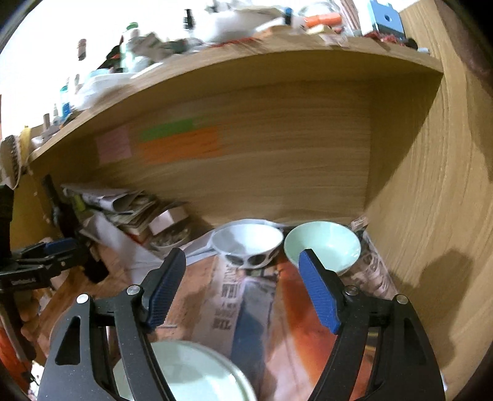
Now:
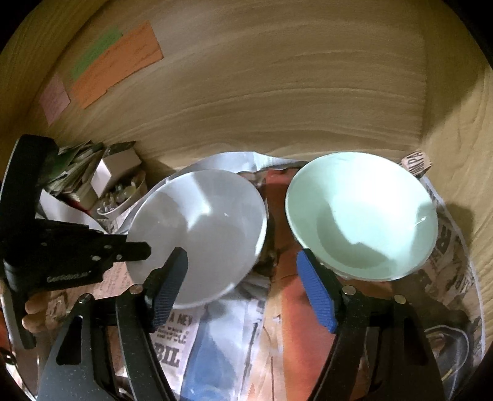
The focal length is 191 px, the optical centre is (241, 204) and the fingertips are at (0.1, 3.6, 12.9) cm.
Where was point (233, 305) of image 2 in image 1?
[258, 295]
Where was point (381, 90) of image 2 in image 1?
[342, 185]
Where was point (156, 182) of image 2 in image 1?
[201, 231]
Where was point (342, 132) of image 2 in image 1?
[316, 209]
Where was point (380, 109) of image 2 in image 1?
[340, 195]
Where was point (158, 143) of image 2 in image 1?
[205, 206]
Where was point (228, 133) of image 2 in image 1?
[251, 208]
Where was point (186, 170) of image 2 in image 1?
[222, 226]
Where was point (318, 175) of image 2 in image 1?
[301, 233]
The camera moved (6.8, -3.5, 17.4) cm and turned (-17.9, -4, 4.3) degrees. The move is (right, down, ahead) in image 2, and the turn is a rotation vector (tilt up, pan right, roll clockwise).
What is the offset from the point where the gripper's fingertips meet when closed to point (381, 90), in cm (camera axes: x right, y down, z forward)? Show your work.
Same point in image 1: (342, 185)
Lens distortion: too large to triangulate
Depth ~ 14.8 cm
Right of the camera ~ 16.7 cm
Down from the camera ~ -13.5 cm
Offset = (right, down, depth) - fingertips = (16.7, -13.5, 14.8) - (0.1, 3.6, 12.9) = (16.6, -17.1, 1.9) cm
Between the fingers? no
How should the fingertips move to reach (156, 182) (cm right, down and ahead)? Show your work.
Same point in image 1: (201, 231)
Lens distortion: too large to triangulate
Depth ~ 29.6 cm
Right of the camera ~ -14.3 cm
Down from the camera ~ -3.7 cm
Offset = (right, down, depth) - fingertips = (-14.3, -3.7, 29.6) - (0.1, 3.6, 12.9) = (-14.4, -7.3, 16.7) cm
Between the fingers? no
